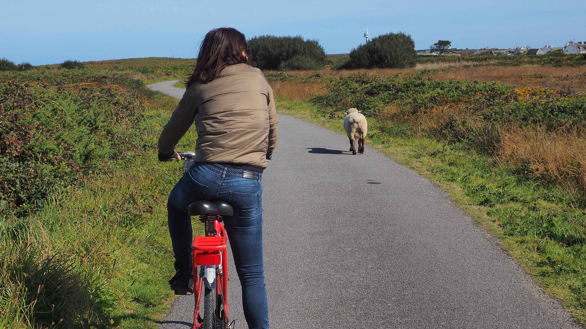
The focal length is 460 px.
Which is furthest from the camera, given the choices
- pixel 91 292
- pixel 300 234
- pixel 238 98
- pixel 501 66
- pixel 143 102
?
pixel 501 66

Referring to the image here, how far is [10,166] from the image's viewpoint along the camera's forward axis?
247 inches

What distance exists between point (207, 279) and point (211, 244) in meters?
0.21

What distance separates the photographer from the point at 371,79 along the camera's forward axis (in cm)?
2591

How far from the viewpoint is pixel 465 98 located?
1505 centimetres

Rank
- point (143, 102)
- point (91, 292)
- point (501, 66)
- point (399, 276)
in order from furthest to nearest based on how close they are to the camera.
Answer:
1. point (501, 66)
2. point (143, 102)
3. point (399, 276)
4. point (91, 292)

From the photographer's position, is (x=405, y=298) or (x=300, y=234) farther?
(x=300, y=234)

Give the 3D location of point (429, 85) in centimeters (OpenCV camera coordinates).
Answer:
(594, -347, 1989)

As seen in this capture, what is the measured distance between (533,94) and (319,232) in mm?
11577

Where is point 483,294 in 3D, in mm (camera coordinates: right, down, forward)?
(1742, 1186, 4152)

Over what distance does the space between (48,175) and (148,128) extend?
22.8 feet

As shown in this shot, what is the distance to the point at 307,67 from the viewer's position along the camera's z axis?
185ft

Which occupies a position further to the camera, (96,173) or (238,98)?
(96,173)

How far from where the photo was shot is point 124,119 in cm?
1259

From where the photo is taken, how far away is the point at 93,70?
48.1m

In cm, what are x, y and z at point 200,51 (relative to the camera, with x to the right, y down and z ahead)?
(-56, -68, 274)

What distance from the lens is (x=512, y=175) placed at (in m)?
8.68

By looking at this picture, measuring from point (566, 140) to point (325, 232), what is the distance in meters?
6.77

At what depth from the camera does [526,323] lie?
3639mm

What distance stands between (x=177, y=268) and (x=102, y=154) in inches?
232

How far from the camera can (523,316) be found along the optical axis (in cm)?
374

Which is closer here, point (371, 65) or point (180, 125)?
point (180, 125)

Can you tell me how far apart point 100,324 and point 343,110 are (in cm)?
1738
